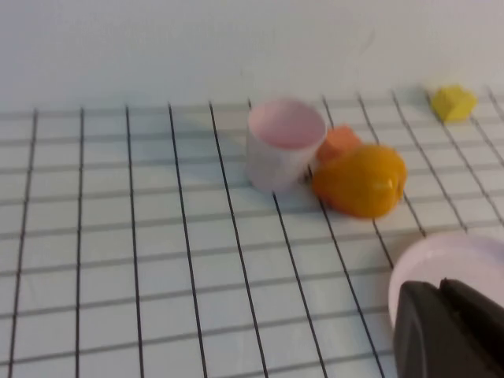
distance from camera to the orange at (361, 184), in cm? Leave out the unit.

43.7

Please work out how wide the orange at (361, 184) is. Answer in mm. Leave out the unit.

84

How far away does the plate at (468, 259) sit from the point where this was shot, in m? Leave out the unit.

0.461

